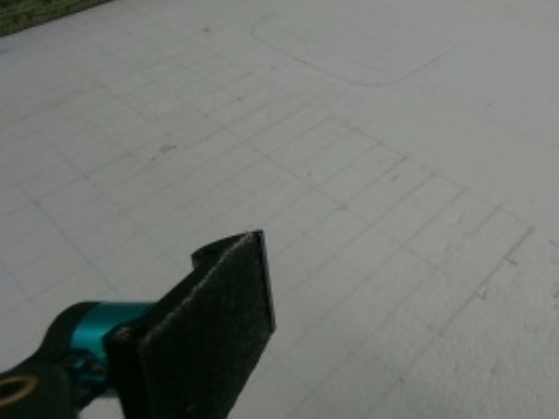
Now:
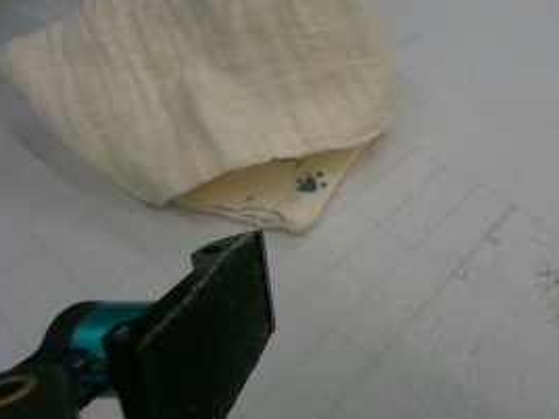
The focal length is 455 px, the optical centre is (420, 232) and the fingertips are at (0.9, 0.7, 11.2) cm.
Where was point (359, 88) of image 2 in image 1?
[381, 112]
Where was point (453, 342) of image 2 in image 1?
[475, 360]
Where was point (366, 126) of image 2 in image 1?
[388, 149]
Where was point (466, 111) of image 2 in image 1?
[484, 135]
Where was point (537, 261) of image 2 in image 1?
[555, 282]
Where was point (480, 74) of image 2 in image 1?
[498, 98]
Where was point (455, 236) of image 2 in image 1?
[476, 257]
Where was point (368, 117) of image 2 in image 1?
[390, 141]
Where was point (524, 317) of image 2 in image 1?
[543, 337]
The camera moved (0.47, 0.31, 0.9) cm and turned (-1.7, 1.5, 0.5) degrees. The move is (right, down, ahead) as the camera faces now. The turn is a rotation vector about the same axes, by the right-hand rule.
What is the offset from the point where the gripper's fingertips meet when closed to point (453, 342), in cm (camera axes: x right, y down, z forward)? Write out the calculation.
Match in image 1: (475, 360)
Lens distortion: small
Corrected for the turn = (475, 360) rotated by (1.7, -1.5, -0.5) degrees = (464, 345)
Shift in x = 464 − 453 = 11 px
Pixels from centre = 464 − 420 = 44 px
Depth = (focal length × move right − pixels from centre × move ahead) ÷ shift = (455 × 0.47 − 44 × 0.9) ÷ 11 = (213.85 − 39.6) ÷ 11 = 174.25 ÷ 11 = 15.8 cm
Right of the camera = (x − centre x) × depth ÷ focal length = (453 − 420) × 15.8 ÷ 455 = 1.1 cm
Down from the camera = (y − centre y) × depth ÷ focal length = (342 − 232) × 15.8 ÷ 455 = 3.8 cm
From the fingertips = (right, down, depth) − fingertips = (1.1, 3.8, 15.8) − (0.9, 0.7, 11.2) = (0.2, 3.1, 4.6) cm
Between the fingers? no
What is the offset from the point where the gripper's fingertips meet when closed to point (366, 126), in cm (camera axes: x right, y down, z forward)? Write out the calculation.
Match in image 1: (388, 149)
Lens distortion: small, but there's too little parallax to triangulate reliably
Estimated depth ≈ 20.9 cm
Right of the camera = (x − centre x) × depth ÷ focal length = (366 − 420) × 20.9 ÷ 455 = -2.5 cm
Down from the camera = (y − centre y) × depth ÷ focal length = (126 − 232) × 20.9 ÷ 455 = -4.9 cm
From the fingertips = (right, down, depth) − fingertips = (-2.5, -4.9, 20.9) − (0.9, 0.7, 11.2) = (-3.4, -5.6, 9.7) cm
Between the fingers? no
